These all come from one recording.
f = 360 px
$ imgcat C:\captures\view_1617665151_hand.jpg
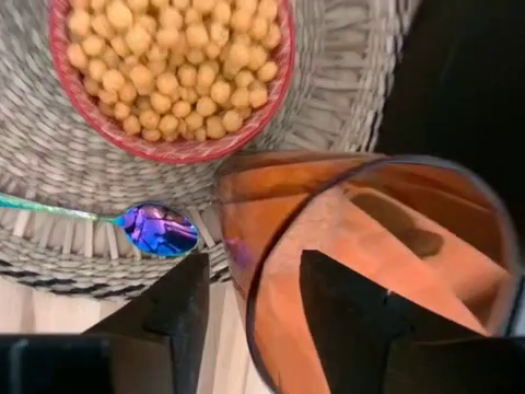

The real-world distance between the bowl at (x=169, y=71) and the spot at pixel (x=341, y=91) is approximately 5 inches.
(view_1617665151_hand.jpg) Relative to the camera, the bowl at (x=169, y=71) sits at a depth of 7 inches.
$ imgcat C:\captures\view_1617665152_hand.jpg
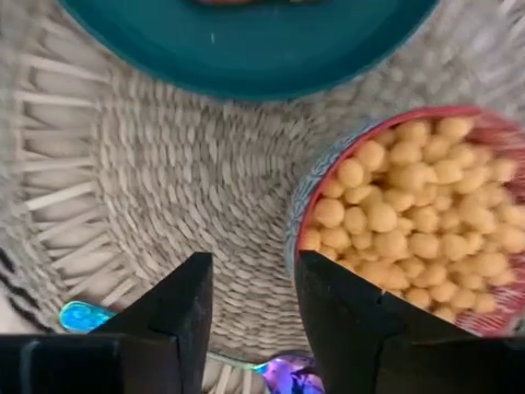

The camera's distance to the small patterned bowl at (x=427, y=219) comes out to 6 inches.
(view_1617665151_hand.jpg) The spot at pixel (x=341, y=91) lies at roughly 11 inches from the camera.
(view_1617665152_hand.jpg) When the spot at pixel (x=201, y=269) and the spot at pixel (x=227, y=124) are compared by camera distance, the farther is the spot at pixel (x=227, y=124).
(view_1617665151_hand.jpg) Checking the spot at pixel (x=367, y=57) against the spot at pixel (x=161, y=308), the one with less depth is the spot at pixel (x=161, y=308).
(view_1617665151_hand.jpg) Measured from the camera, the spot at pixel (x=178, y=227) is 9 inches away.
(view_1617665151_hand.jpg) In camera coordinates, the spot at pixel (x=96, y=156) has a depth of 9 inches.
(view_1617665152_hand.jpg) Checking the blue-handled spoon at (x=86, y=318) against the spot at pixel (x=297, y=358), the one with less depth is the blue-handled spoon at (x=86, y=318).
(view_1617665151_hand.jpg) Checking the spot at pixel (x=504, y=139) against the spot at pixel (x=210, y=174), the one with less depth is the spot at pixel (x=504, y=139).
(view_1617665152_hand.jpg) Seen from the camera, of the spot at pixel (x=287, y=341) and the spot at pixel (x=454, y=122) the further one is the spot at pixel (x=287, y=341).
